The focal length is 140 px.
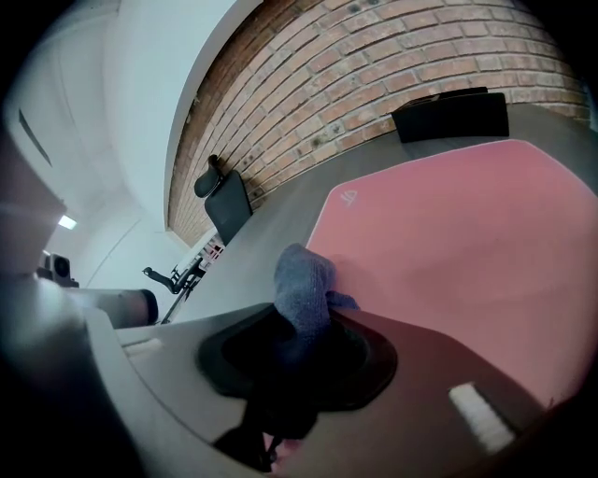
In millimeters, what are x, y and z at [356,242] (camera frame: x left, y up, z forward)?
(-66, -10, 155)

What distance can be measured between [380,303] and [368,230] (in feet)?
0.288

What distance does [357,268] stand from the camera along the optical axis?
0.428 ft

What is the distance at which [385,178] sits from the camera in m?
0.208

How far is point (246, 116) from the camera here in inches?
20.25

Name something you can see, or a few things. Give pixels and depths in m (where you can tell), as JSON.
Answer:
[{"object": "small logo", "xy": [348, 196], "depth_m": 0.236}, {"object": "cloth", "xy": [305, 285], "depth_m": 0.086}, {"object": "brick wall", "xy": [420, 64]}, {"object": "black box", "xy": [452, 115]}]

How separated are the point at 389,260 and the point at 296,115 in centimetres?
60.2

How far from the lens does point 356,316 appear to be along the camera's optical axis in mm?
73

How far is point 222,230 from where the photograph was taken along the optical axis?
93.1 centimetres

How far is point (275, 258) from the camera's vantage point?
9.23 inches

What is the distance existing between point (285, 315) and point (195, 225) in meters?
2.223

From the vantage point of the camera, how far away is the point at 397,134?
33.2 cm

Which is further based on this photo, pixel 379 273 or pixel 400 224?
pixel 400 224

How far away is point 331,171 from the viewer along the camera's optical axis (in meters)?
0.407

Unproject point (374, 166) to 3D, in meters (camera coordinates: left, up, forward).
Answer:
(-0.161, 0.144, 0.266)

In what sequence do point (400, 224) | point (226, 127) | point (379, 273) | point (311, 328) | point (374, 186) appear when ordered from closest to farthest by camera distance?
point (311, 328) < point (379, 273) < point (400, 224) < point (374, 186) < point (226, 127)

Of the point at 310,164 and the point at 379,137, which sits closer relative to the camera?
the point at 379,137

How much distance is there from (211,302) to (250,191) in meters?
0.743
